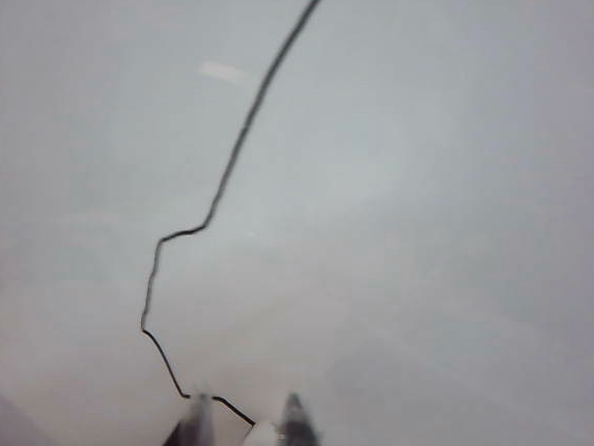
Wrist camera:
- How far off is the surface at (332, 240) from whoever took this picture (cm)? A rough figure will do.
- 18 cm
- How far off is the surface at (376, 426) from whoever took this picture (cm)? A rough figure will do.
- 17 cm
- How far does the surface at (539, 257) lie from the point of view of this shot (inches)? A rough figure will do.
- 5 in
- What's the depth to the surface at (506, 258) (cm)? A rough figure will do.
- 14 cm
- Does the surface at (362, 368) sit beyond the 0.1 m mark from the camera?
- yes
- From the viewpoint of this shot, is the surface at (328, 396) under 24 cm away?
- yes
